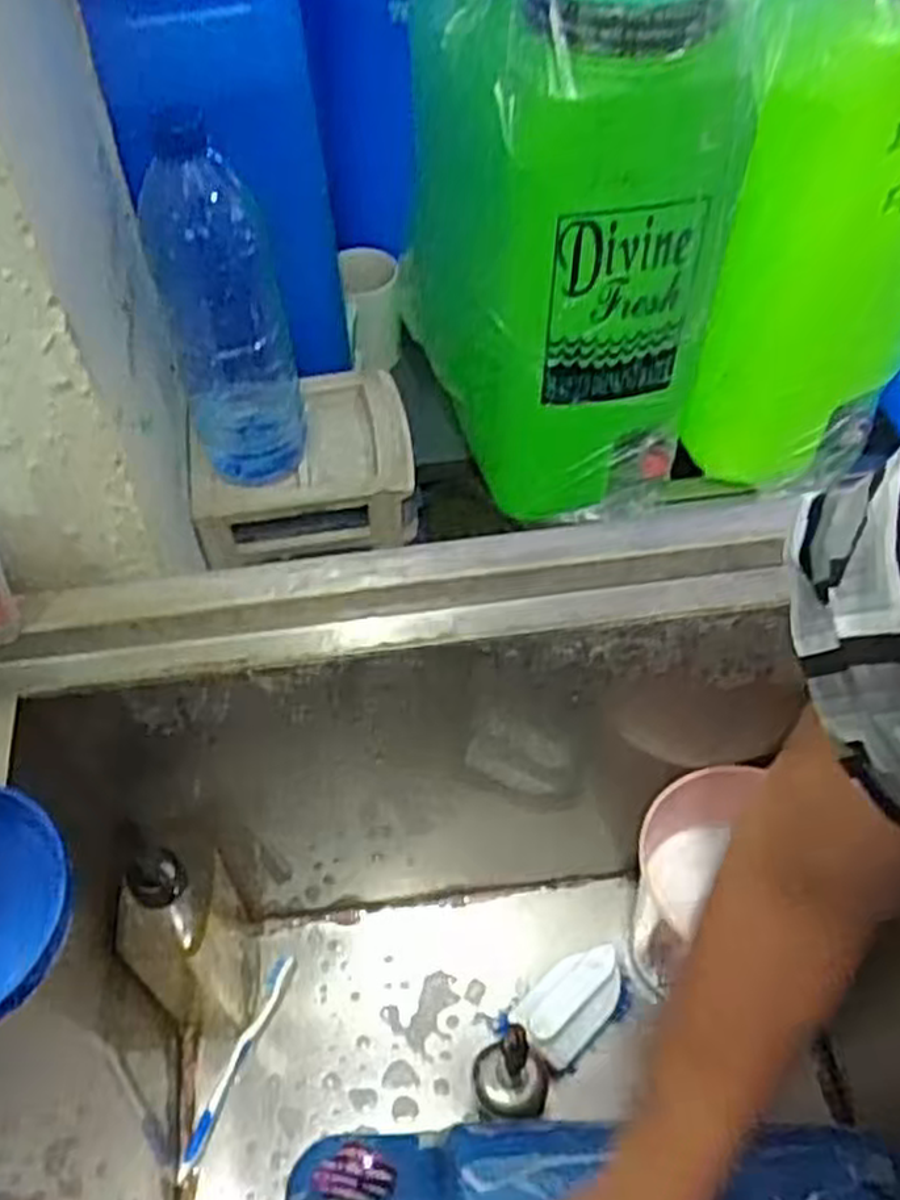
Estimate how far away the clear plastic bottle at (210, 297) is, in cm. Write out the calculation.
Edges: (167, 110), (271, 484)
True span parallel to the image plane ~ 24.9 cm
Span in pixels = sqrt((271 - 167)**2 + (484 - 110)**2) = 388 px
Focal length ~ 960 px
Distance = focal length * true span / span in pixels = 960 * 24.9 / 388 = 61.6 cm
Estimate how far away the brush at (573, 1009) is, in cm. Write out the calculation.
Edges: (618, 952), (532, 1049)
True span parallel to the image plane ~ 10.2 cm
Span in pixels = sqrt((618 - 532)**2 + (1049 - 952)**2) = 130 px
Distance = focal length * true span / span in pixels = 960 * 10.2 / 130 = 75.3 cm
